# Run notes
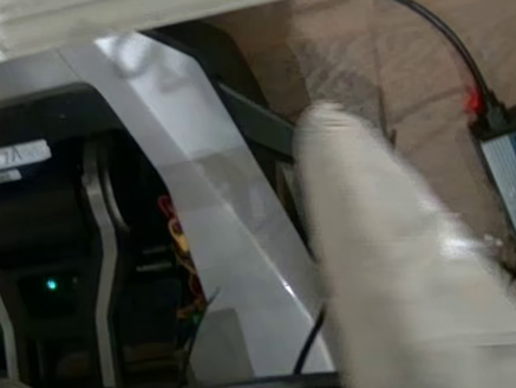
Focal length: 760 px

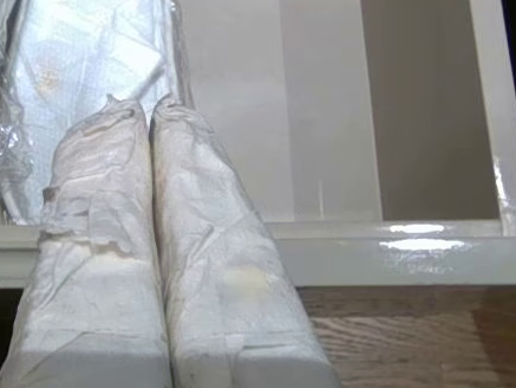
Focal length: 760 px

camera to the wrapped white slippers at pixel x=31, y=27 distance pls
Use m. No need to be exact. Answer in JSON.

{"value_m": 0.46}

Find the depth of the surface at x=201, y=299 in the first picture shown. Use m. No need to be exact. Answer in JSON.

{"value_m": 0.77}

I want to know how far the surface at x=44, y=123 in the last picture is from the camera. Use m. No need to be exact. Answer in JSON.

{"value_m": 0.44}

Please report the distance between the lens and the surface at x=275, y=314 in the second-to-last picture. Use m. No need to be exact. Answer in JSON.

{"value_m": 0.76}

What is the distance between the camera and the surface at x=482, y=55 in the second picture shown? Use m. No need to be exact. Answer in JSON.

{"value_m": 0.40}

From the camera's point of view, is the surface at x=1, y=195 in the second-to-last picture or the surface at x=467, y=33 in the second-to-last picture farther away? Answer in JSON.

{"value": "surface at x=467, y=33 in the second-to-last picture"}

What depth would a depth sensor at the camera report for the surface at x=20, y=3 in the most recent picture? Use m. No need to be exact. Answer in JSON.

{"value_m": 0.46}

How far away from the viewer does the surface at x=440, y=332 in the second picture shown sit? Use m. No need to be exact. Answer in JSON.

{"value_m": 0.95}

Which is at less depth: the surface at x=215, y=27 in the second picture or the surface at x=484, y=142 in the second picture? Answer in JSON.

{"value": "surface at x=484, y=142 in the second picture"}

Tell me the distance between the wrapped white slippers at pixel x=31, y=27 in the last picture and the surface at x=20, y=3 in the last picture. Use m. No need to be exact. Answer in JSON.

{"value_m": 0.02}

